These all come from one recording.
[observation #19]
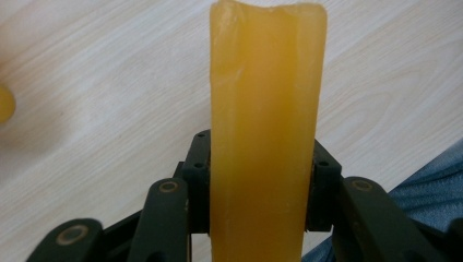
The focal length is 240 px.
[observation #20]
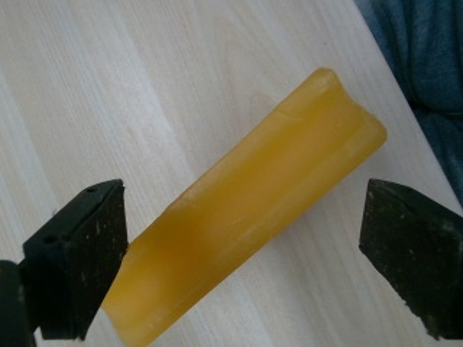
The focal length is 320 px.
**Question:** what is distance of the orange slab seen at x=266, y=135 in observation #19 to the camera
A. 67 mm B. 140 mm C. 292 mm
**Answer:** A.

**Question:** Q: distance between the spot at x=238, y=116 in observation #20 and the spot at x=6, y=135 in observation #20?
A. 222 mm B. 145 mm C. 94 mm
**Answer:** B.

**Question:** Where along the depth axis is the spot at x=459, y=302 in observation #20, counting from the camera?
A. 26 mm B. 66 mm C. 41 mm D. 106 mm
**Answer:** B.

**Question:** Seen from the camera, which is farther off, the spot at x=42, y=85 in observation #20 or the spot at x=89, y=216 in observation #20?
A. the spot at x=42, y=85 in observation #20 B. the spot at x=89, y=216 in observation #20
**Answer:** A.

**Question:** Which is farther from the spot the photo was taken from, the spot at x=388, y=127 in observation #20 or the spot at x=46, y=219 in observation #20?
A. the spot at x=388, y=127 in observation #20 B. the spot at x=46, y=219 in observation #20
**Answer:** B.

